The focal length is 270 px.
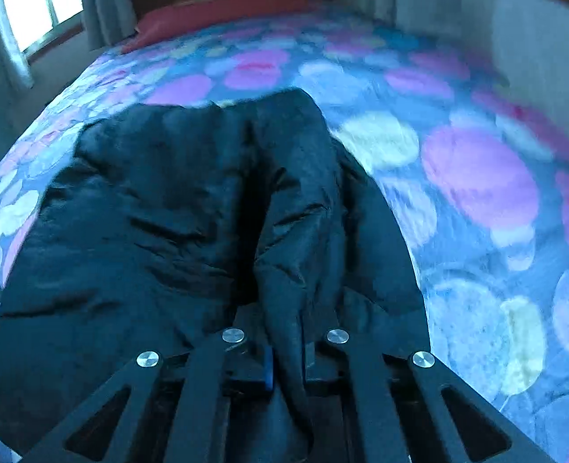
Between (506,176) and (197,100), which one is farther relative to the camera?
(197,100)

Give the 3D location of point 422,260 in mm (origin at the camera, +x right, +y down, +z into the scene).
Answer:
(116, 26, 211)

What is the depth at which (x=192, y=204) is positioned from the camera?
17.4 centimetres

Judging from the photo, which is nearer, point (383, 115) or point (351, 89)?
point (383, 115)

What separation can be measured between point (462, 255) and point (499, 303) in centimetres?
5.7

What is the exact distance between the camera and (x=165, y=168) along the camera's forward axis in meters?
0.18

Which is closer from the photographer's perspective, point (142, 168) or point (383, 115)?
point (142, 168)

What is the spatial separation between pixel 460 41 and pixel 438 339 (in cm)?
68.9

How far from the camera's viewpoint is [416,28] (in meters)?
0.50

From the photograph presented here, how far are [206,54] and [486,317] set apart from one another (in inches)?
31.97

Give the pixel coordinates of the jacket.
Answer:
[153, 212]

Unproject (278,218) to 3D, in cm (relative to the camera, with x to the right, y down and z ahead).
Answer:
(-0.3, -0.6, 12.9)

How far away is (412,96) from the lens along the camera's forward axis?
1.207ft

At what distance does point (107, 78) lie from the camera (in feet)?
2.32

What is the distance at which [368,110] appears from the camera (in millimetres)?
347

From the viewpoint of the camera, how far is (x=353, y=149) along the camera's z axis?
30.0 centimetres

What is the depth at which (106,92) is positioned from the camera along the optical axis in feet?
1.94

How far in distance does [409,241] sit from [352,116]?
0.668ft
